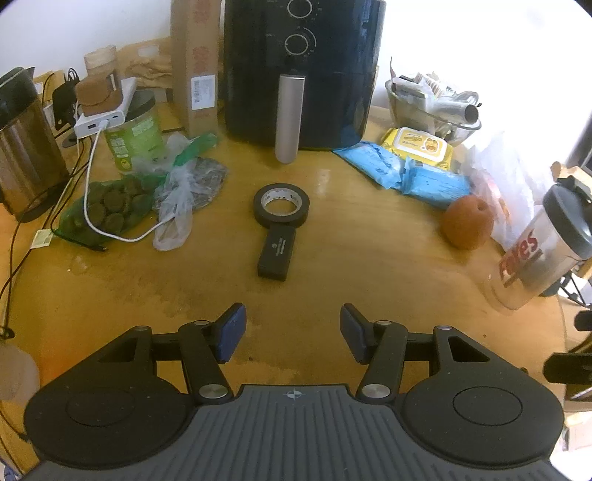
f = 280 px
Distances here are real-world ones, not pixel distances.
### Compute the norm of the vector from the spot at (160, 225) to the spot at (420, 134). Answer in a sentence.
I get 0.459 meters.

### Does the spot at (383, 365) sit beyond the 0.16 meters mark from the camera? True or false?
false

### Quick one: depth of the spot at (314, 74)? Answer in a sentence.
I'd estimate 0.333 meters.

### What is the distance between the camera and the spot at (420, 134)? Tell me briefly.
Close to 0.442 meters.

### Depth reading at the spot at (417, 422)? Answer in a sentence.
The depth is 0.046 meters.

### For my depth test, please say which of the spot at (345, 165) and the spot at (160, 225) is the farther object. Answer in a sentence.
The spot at (345, 165) is the farther one.

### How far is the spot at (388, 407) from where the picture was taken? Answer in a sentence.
It's about 0.052 meters away.

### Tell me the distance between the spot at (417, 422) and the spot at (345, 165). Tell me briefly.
About 0.432 meters apart.

